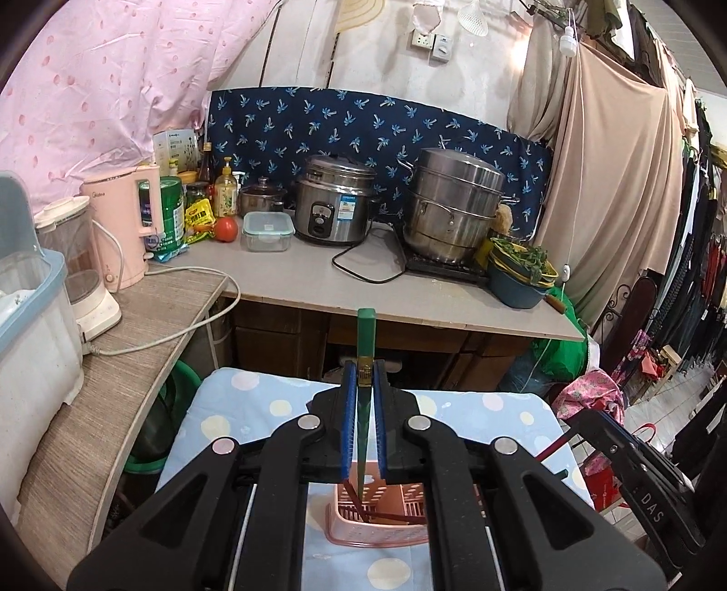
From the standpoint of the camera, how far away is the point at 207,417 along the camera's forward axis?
347mm

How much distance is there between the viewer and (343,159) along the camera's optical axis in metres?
0.800

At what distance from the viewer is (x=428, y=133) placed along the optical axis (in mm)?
921

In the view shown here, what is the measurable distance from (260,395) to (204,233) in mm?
569

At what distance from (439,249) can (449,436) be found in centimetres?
77.9

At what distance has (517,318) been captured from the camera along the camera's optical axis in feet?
2.384

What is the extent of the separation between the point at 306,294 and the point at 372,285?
6.94 inches

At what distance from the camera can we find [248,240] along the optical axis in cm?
72.2

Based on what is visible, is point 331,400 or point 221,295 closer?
point 331,400

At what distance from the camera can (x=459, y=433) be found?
0.404 metres

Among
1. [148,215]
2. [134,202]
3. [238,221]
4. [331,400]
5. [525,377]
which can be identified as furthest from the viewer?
[525,377]

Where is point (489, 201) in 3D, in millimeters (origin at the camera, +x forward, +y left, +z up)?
(718, -359, 270)

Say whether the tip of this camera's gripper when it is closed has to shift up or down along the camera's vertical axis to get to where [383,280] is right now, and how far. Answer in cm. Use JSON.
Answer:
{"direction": "up", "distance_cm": 7.4}

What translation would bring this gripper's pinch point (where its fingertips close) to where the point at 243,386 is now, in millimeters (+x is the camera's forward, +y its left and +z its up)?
(287, 202, -118)

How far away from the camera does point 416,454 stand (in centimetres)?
6.6

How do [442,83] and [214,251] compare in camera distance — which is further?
[442,83]

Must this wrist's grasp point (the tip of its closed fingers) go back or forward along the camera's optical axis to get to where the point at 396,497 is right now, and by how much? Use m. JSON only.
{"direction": "forward", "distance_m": 0.085}

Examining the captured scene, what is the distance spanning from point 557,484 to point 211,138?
128.5 centimetres

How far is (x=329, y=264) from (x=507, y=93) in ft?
3.729

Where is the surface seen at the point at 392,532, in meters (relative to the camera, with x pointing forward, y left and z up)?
(0.166, -0.023, -0.193)

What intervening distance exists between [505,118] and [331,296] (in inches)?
44.87

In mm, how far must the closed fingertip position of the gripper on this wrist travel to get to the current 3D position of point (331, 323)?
624

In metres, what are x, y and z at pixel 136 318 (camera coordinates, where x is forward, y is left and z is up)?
(0.383, 0.416, -0.044)

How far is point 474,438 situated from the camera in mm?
397

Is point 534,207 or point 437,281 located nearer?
point 437,281

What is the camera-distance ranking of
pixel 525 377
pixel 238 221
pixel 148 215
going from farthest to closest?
pixel 525 377
pixel 238 221
pixel 148 215

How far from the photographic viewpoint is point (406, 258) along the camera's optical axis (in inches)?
31.68
